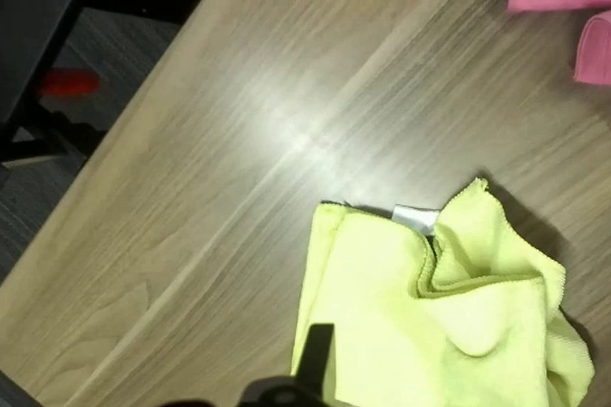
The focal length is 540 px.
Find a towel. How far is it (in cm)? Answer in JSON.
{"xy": [461, 360], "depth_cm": 37.2}
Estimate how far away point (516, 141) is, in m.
0.359
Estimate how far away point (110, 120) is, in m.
1.172
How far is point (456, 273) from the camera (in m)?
0.365
